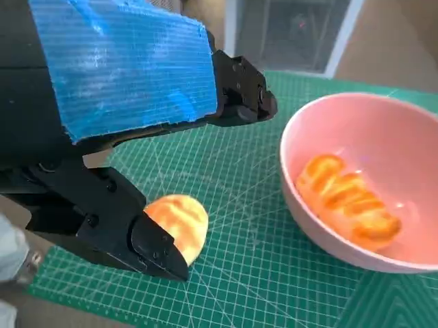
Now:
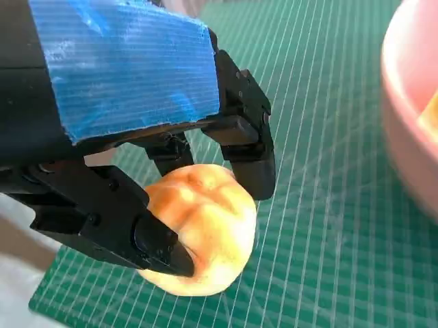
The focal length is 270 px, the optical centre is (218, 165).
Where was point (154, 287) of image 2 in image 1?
[132, 275]
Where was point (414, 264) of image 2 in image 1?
[294, 258]
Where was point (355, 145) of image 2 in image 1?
[269, 186]
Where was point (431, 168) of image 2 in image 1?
[293, 204]
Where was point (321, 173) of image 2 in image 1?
[247, 202]
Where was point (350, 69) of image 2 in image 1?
[270, 133]
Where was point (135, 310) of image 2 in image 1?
[118, 291]
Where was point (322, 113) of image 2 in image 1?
[251, 162]
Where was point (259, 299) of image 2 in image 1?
[205, 280]
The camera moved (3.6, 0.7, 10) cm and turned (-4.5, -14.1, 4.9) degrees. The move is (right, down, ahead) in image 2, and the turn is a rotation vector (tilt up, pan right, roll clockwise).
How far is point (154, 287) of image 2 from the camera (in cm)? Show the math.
Match in image 1: (132, 275)
Lens distortion: small
With the camera's turn undone = (132, 275) rotated by (4.5, 14.1, -4.9) degrees = (211, 251)
Disparity in x = 211 - 154 = 57 px
Pixels from centre = 211 - 218 = -7 px
Depth = (focal length * move right - pixels from centre * move ahead) / disparity = (270 * 3.6 - (-7) * 10) / 57 = (972 - (-70)) / 57 = 1042 / 57 = 18.3 cm
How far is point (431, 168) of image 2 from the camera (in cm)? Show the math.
Match in image 1: (293, 204)
Lens distortion: small
With the camera's turn undone = (293, 204) rotated by (4.5, 14.1, -4.9) degrees = (373, 175)
Disparity in x = 373 - 431 = -58 px
Pixels from centre = 373 - 218 = 155 px
Depth = (focal length * move right - pixels from centre * move ahead) / disparity = (270 * 3.6 - 155 * 10) / (-58) = (972 - 1550) / (-58) = -578 / (-58) = 10.0 cm
